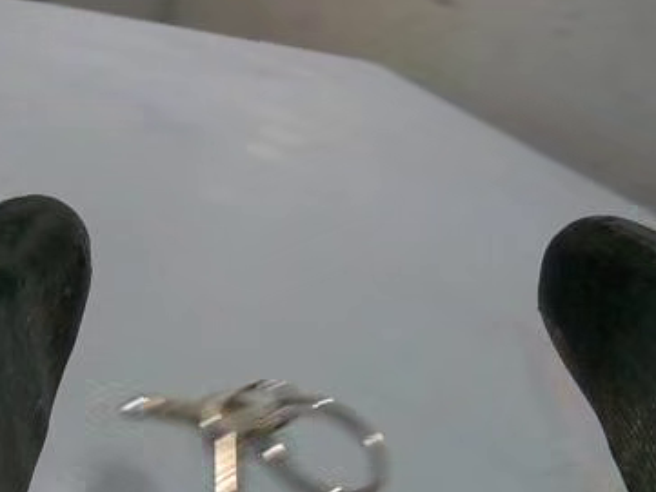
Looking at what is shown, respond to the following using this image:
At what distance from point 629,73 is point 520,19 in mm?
160

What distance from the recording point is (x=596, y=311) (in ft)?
0.307

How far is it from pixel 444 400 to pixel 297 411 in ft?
0.220

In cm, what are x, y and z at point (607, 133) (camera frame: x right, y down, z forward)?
(33.6, -13.8, 90.2)

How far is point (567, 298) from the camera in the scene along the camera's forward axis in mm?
100

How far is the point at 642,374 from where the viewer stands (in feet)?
0.276

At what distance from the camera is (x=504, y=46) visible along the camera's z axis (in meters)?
0.980

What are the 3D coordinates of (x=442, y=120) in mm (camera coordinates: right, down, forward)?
(130, -144, 840)

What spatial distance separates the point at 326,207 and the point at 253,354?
0.188 m

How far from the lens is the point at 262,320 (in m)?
0.304

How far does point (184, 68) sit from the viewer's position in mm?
714

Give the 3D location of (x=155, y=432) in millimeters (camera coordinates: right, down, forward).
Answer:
(-52, 56, 223)

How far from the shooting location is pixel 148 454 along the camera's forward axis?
0.214m

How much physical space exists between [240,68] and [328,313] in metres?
0.511

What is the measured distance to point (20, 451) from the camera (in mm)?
79

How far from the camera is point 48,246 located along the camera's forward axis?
8.5 cm
